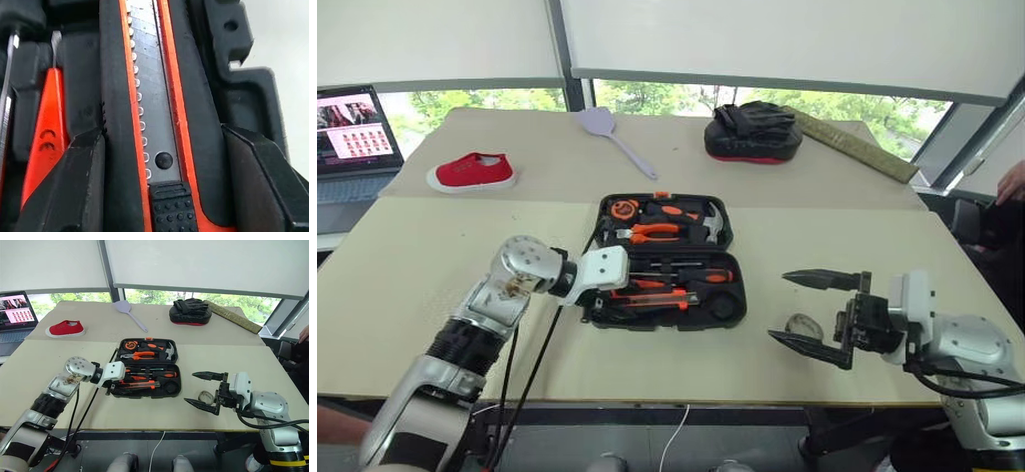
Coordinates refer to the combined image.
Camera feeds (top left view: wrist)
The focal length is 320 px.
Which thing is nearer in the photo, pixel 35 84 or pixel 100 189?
pixel 100 189

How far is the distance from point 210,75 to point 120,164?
1.70 inches

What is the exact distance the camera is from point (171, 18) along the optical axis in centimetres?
12.1

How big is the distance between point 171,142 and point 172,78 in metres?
0.023

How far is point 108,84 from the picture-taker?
110 mm

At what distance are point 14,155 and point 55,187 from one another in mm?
57

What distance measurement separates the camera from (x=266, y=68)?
4.14 inches

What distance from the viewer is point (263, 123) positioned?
100mm

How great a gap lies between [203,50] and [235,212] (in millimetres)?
56

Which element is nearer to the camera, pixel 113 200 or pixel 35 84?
pixel 113 200

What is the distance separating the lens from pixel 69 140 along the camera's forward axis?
0.362 ft

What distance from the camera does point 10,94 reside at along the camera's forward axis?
12.1cm

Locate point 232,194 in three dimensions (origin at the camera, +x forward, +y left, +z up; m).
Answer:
(0.094, -0.023, -0.023)

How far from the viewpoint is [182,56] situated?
11.4cm

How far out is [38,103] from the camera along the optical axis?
11.8cm

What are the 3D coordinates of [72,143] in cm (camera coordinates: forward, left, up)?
(9.2, 2.4, -0.8)

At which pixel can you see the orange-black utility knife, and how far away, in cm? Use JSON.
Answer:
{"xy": [154, 128], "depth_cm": 10.6}

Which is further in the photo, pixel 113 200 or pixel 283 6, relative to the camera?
pixel 283 6
